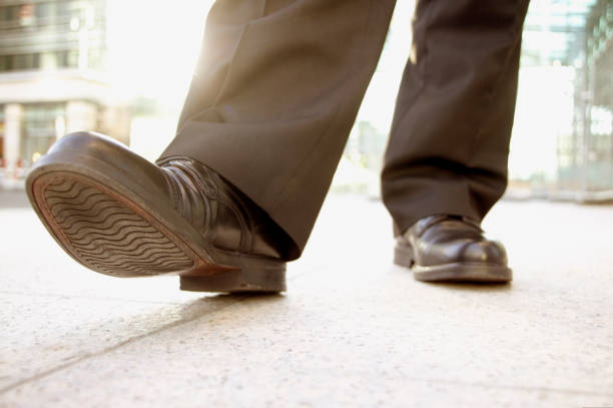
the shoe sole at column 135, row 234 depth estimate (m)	0.784
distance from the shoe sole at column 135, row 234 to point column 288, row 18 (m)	0.305
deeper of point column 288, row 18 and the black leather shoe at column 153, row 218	point column 288, row 18
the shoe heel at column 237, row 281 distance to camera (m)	0.921
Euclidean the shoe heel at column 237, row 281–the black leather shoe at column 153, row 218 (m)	0.173
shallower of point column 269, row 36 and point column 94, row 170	point column 94, row 170
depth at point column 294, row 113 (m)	0.949
